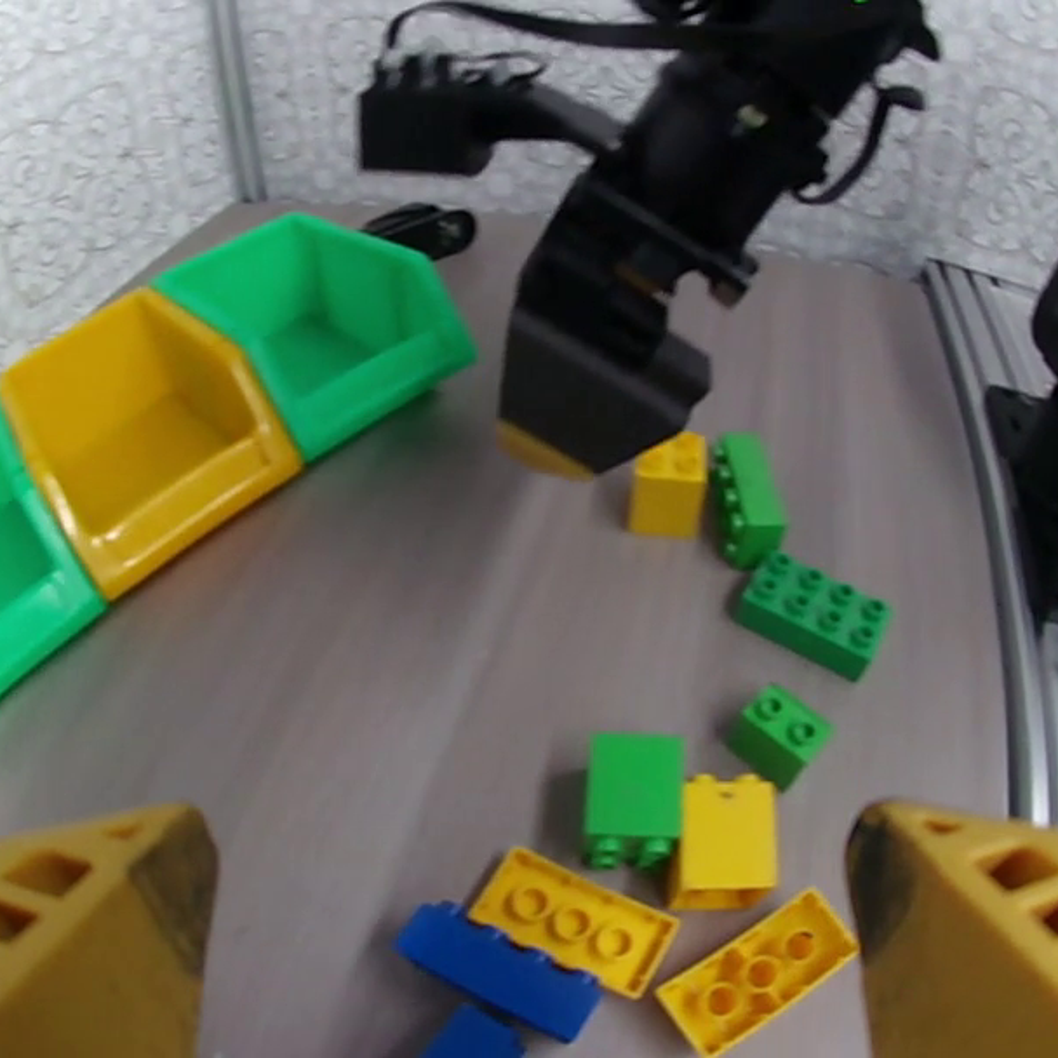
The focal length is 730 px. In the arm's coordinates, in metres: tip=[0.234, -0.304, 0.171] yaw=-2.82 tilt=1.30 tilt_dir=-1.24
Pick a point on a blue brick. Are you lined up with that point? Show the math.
Blue brick: at (508, 978)
Going straight down, the gripper lands at: (542, 990)
Error right in the picture: about -0.010 m
Error up in the picture: about 0.004 m
Picture right, in the arm's axes = (cos(yaw), sin(yaw)) = (cos(-2.82), sin(-2.82)) = (-0.949, -0.316)
Picture up, in the arm's axes = (-sin(yaw), cos(yaw)) = (0.316, -0.949)
Move = error right * picture right + error up * picture up = -0.010 * (-0.949, -0.316) + 0.004 * (0.316, -0.949) = (0.011, -0.001) m
Goal = tip + move = (0.234, -0.304) + (0.011, -0.001) = (0.245, -0.305) m
Distance to move = sqrt(0.011^2 + (-0.001)^2) = 0.011 m
Lined up (within 0.02 m)? 0.011 < 0.02, so yes
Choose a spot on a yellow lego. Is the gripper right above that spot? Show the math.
Yellow lego: at (590, 928)
Going straight down, the gripper lands at: (542, 990)
Error right in the picture: about 0.016 m
Error up in the picture: about 0.024 m
Picture right, in the arm's axes = (cos(yaw), sin(yaw)) = (cos(-2.82), sin(-2.82)) = (-0.949, -0.316)
Picture up, in the arm's axes = (-sin(yaw), cos(yaw)) = (0.316, -0.949)
Move = error right * picture right + error up * picture up = 0.016 * (-0.949, -0.316) + 0.024 * (0.316, -0.949) = (-0.008, -0.028) m
Goal = tip + move = (0.234, -0.304) + (-0.008, -0.028) = (0.226, -0.332) m
Distance to move = sqrt((-0.008)^2 + (-0.028)^2) = 0.029 m
Lined up (within 0.02 m)? 0.029 >= 0.02, so no
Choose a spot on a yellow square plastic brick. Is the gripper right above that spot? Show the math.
Yellow square plastic brick: at (726, 857)
Going straight down, the gripper lands at: (542, 990)
Error right in the picture: about 0.060 m
Error up in the picture: about 0.041 m
Picture right, in the arm's axes = (cos(yaw), sin(yaw)) = (cos(-2.82), sin(-2.82)) = (-0.949, -0.316)
Picture up, in the arm's axes = (-sin(yaw), cos(yaw)) = (0.316, -0.949)
Move = error right * picture right + error up * picture up = 0.060 * (-0.949, -0.316) + 0.041 * (0.316, -0.949) = (-0.044, -0.058) m
Goal = tip + move = (0.234, -0.304) + (-0.044, -0.058) = (0.190, -0.362) m
Distance to move = sqrt((-0.044)^2 + (-0.058)^2) = 0.073 m
Lined up (within 0.02 m)? 0.073 >= 0.02, so no
